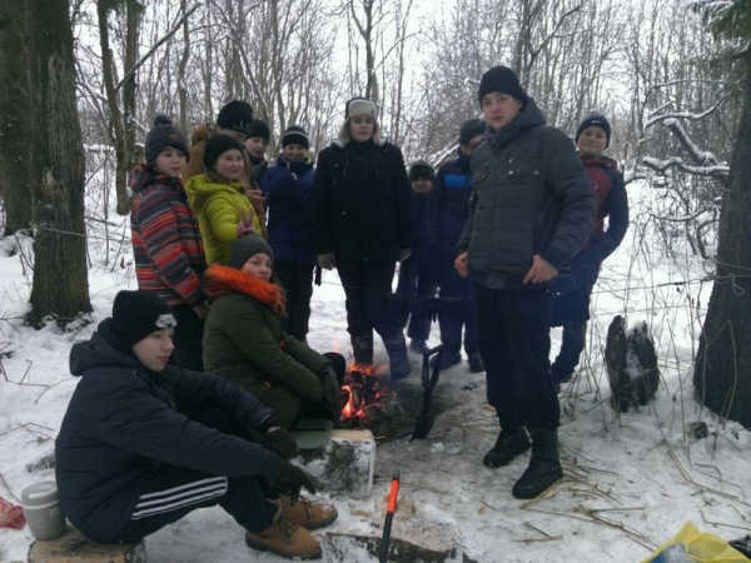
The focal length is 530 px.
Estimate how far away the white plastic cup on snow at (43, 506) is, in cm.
220.7
